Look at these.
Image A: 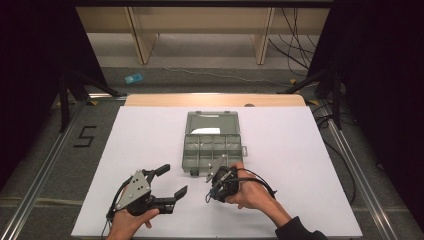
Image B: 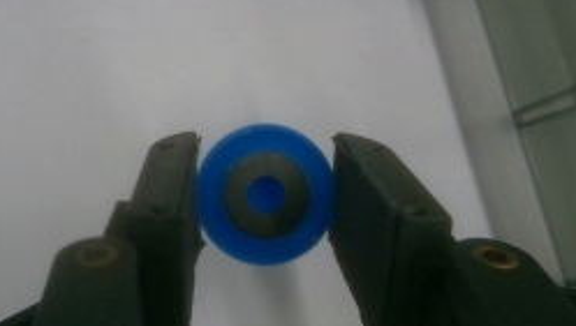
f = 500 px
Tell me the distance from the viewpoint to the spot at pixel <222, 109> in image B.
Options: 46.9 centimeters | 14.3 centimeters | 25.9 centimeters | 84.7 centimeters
14.3 centimeters

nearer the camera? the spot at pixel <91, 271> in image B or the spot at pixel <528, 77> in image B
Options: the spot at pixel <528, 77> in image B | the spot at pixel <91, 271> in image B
the spot at pixel <91, 271> in image B

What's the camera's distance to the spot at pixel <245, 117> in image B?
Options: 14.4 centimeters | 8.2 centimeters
14.4 centimeters

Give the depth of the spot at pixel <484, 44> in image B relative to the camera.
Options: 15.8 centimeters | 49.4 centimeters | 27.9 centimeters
15.8 centimeters

